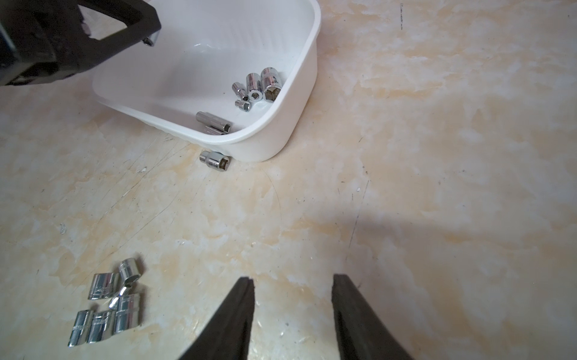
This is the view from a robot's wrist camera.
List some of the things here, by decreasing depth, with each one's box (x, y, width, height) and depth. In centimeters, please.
- white plastic bin: [93, 0, 228, 162]; 30.2 cm
- silver metal socket: [232, 82, 17, 19]; 24.2 cm
- silver metal socket: [195, 112, 36, 22]; 24.2 cm
- silver metal socket: [235, 100, 16, 12]; 23.9 cm
- silver metal socket: [246, 73, 17, 29]; 23.3 cm
- silver metal socket: [261, 67, 21, 35]; 21.9 cm
- silver metal socket: [199, 151, 31, 21]; 21.1 cm
- silver metal socket: [119, 258, 22, 28]; 19.5 cm
- silver metal socket: [108, 284, 25, 26]; 19.4 cm
- silver metal socket: [88, 273, 32, 27]; 19.2 cm
- silver metal socket: [68, 310, 25, 37]; 18.8 cm
- silver metal socket: [87, 310, 29, 33]; 18.1 cm
- silver metal socket: [114, 293, 26, 41]; 17.8 cm

